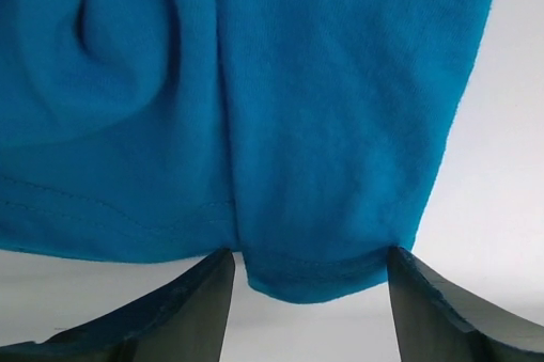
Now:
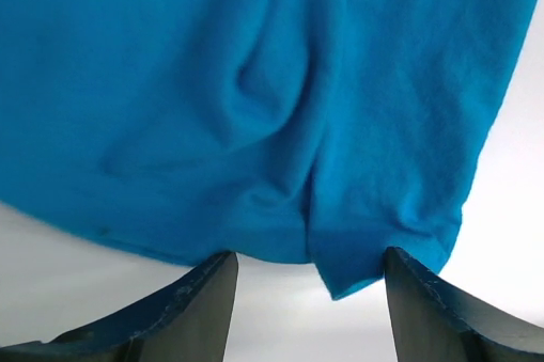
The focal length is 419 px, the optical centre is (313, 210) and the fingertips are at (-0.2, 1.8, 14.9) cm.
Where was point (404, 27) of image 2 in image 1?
out of view
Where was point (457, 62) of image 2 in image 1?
[405, 18]
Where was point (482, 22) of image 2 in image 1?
out of view
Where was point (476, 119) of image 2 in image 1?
[438, 92]
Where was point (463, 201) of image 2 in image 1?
[429, 193]
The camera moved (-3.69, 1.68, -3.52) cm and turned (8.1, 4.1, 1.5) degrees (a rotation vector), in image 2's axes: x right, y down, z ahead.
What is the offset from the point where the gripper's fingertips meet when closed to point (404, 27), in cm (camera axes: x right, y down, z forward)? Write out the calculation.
Match in image 1: out of view, so can't triangulate
Depth by eye ≈ 13.1 cm
Right of the camera = (x − centre x) × depth / focal length = (404 − 313) × 13.1 / 419 = 2.8 cm
Down from the camera = (y − centre y) × depth / focal length = (27 − 210) × 13.1 / 419 = -5.7 cm
Offset = (right, down, depth) − fingertips = (2.8, -5.7, 13.1) − (-0.2, 1.8, 14.9) = (3.0, -7.5, -1.8) cm
Between the fingers? no
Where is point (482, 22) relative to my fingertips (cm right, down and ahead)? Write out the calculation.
Match in image 1: out of view, so can't triangulate
Depth by eye ≈ 13.1 cm
Right of the camera = (x − centre x) × depth / focal length = (482 − 313) × 13.1 / 419 = 5.3 cm
Down from the camera = (y − centre y) × depth / focal length = (22 − 210) × 13.1 / 419 = -5.9 cm
Offset = (right, down, depth) − fingertips = (5.3, -5.9, 13.1) − (-0.2, 1.8, 14.9) = (5.5, -7.7, -1.8) cm
Between the fingers? no
